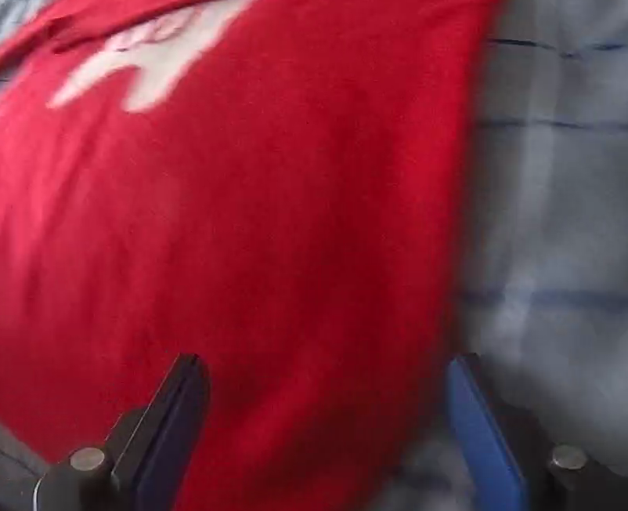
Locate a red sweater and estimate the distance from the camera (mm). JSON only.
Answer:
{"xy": [223, 171], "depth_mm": 152}

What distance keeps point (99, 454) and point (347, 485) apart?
0.187 feet

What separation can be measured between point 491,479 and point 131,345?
0.107 metres

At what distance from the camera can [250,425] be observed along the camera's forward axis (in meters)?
0.116

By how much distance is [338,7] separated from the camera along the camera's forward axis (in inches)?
7.23

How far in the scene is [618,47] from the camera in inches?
5.57

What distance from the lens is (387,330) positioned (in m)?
0.115

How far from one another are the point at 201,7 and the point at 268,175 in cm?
15.4

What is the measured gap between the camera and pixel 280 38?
0.595 feet

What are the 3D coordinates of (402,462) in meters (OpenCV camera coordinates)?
(0.020, 0.048, 0.104)

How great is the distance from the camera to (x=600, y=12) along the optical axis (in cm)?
15.3

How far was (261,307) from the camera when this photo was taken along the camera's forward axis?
0.128 m

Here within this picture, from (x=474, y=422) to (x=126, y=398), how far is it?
0.098m

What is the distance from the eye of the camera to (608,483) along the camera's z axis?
6.4 cm

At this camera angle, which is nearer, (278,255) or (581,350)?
(581,350)

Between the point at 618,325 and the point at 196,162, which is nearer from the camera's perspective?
the point at 618,325

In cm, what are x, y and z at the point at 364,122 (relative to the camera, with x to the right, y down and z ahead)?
(1.5, -4.0, 14.3)

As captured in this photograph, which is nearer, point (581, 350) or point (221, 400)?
point (581, 350)
